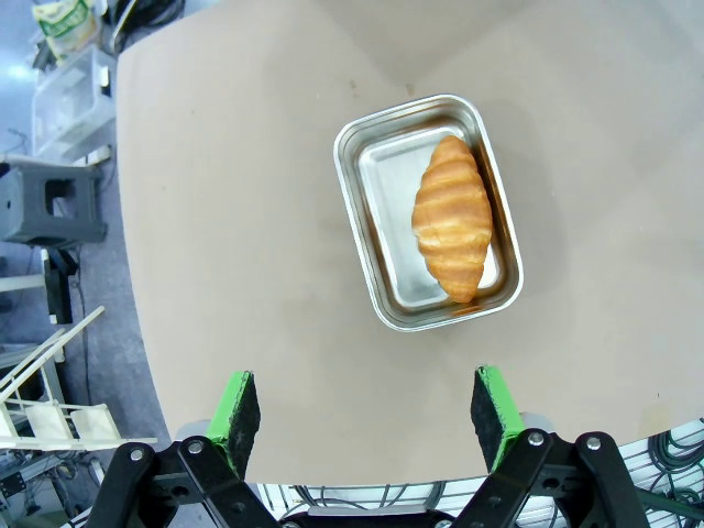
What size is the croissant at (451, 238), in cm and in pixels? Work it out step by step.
Real size ≈ 14.5 cm
Opposite edges: (451, 136), (451, 298)
Size in the image = 298 − 136 = 162 px
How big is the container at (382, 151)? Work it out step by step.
Real size ≈ 19.0 cm
Opposite edges: (399, 106), (458, 321)
Size in the image = √((458 − 399)² + (321 − 106)²) = 223 px
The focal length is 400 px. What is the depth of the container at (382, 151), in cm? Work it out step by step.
Distance from the camera = focal length × real size / size in the image = 400 × 19.0 / 223 = 34.1 cm
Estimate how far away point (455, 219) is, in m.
0.32
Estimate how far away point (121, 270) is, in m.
1.51
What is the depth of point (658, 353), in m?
0.33
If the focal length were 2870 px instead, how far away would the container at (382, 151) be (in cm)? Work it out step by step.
Distance from the camera = focal length × real size / size in the image = 2870 × 19.0 / 223 = 244.5 cm
